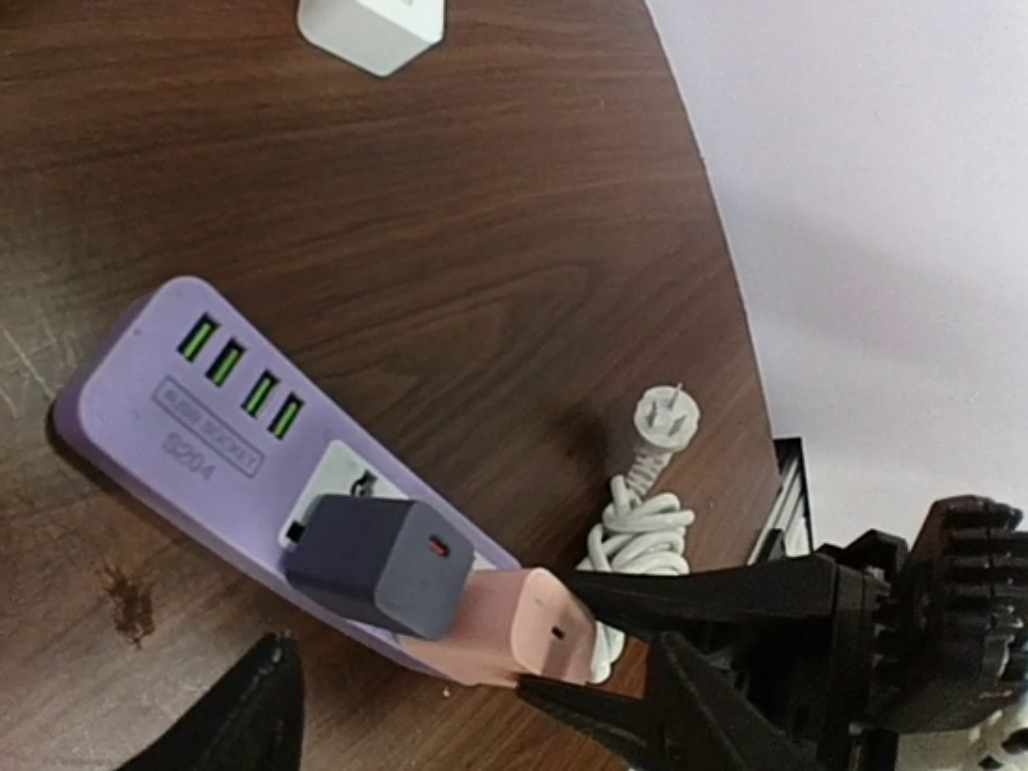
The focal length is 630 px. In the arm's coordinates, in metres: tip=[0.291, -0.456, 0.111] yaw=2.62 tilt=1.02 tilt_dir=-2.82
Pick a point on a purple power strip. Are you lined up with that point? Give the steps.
Purple power strip: at (190, 409)
Spot straight below the gripper: (205, 586)
Offset right in the picture ≈ -0.021 m
Offset up in the picture ≈ 0.046 m
Picture right, in the arm's axes = (cos(yaw), sin(yaw)) = (cos(2.62), sin(2.62)) = (-0.867, 0.498)
Picture up, in the arm's axes = (-sin(yaw), cos(yaw)) = (-0.498, -0.867)
Move = offset right · picture right + offset up · picture up = -0.021 · (-0.867, 0.498) + 0.046 · (-0.498, -0.867) = (-0.005, -0.050) m
New position = tip + move = (0.291, -0.456) + (-0.005, -0.050) = (0.286, -0.506) m
Distance to move = √((-0.005)² + (-0.050)²) = 0.050 m
Lined up (within 0.02 m)? 0.050 ≥ 0.02, so no
